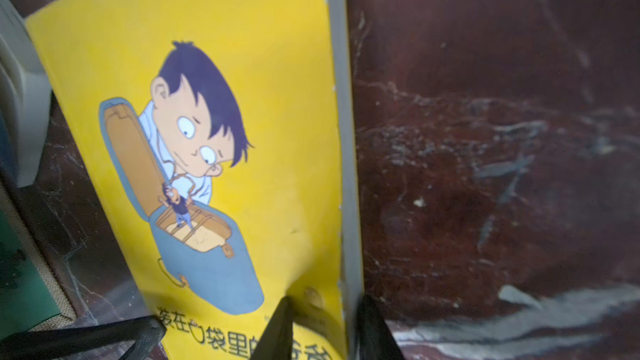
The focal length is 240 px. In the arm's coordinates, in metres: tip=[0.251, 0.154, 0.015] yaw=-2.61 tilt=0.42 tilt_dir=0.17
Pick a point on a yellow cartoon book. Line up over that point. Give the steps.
Yellow cartoon book: at (195, 57)
Spot straight below the gripper: (325, 307)
Error right in the picture ≈ -0.041 m
Error up in the picture ≈ 0.086 m
Picture right, in the arm's axes = (cos(yaw), sin(yaw)) = (cos(-2.61), sin(-2.61)) = (-0.862, -0.507)
Picture up, in the arm's axes = (-sin(yaw), cos(yaw)) = (0.507, -0.862)
Move = error right * picture right + error up * picture up = -0.041 * (-0.862, -0.507) + 0.086 * (0.507, -0.862) = (0.079, -0.053) m
Target = tip + move = (0.251, 0.154) + (0.079, -0.053) = (0.330, 0.101) m
Distance to move = sqrt(0.079^2 + (-0.053)^2) = 0.095 m
Already lined up (within 0.02 m)? 0.095 >= 0.02, so no
